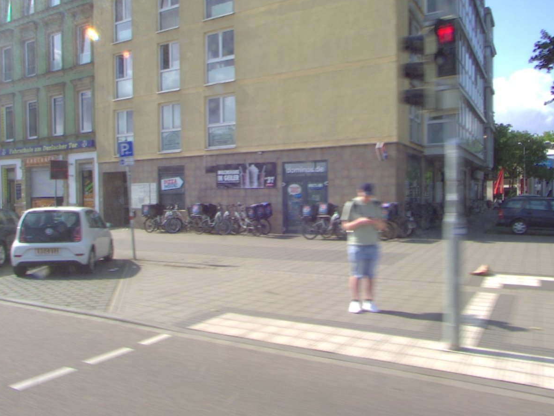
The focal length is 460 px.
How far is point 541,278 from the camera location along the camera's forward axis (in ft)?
29.9

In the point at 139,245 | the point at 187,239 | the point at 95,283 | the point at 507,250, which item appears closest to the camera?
the point at 95,283

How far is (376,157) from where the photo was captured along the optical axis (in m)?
16.5

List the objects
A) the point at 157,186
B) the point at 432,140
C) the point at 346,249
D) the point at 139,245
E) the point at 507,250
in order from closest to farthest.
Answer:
1. the point at 346,249
2. the point at 507,250
3. the point at 139,245
4. the point at 432,140
5. the point at 157,186

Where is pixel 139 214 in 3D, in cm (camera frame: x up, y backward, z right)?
(-28, -2071, -626)

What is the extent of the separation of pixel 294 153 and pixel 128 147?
9132 mm

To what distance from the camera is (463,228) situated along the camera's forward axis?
73.5ft

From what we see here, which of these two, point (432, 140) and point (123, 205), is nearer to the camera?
point (432, 140)

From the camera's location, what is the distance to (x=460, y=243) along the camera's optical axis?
14891mm

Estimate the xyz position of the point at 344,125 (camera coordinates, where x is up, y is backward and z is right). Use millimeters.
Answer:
(2919, -16963, 2494)

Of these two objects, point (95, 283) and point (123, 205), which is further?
point (123, 205)

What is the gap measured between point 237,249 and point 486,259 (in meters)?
7.30

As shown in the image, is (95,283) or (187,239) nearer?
(95,283)

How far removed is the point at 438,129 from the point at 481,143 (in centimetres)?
1654

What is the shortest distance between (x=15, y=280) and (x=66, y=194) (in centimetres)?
1720

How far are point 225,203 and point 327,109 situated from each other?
5938 mm

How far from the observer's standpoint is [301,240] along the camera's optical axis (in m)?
16.8

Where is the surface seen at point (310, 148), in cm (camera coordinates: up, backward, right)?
(219, -1763, 128)

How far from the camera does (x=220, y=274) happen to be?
1021cm

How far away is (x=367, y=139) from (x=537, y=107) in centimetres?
1797

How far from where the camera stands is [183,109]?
68.0 feet

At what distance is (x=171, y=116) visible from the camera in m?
21.0

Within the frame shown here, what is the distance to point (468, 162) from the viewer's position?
25.4 meters
